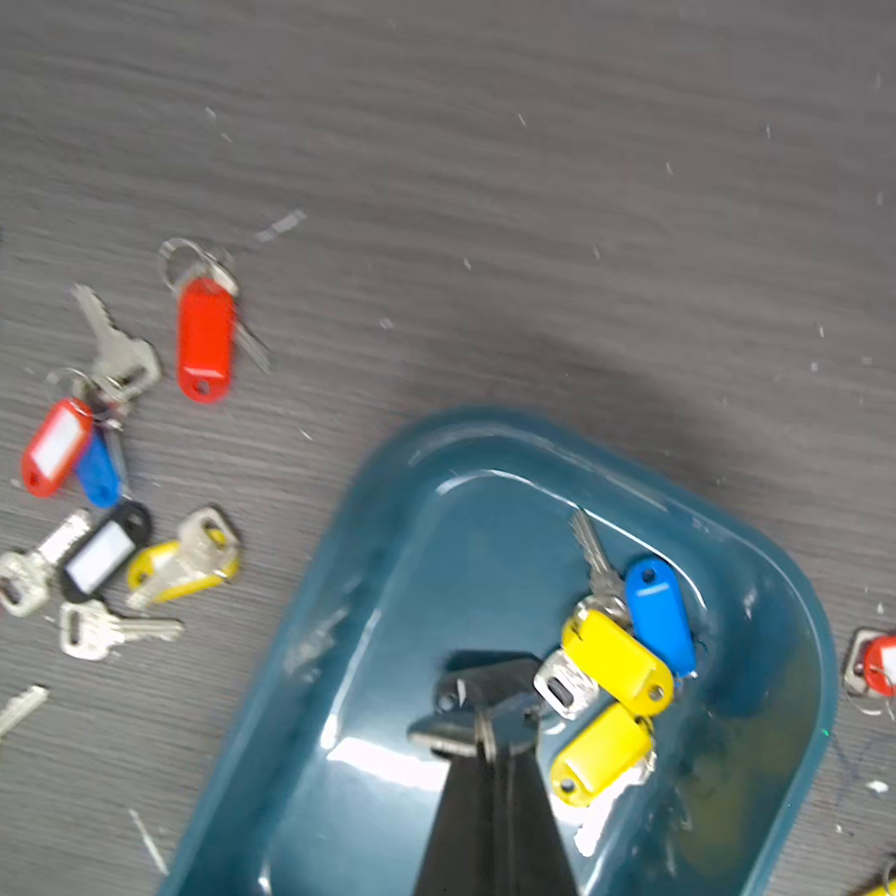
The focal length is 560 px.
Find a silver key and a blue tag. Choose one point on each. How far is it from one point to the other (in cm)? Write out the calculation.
Silver key: at (95, 631), depth ≈ 24.1 cm
Blue tag: at (658, 607), depth ≈ 22.4 cm
Offset across the image ≈ 23.9 cm
Depth offset = 24.1 - 22.4 = 1.7 cm
Total distance = √(offset across the image² + depth offset²) = √(23.9² + 1.7²) = 24.0 cm
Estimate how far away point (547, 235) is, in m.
0.238
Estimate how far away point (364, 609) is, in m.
0.231
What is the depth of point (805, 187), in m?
0.236
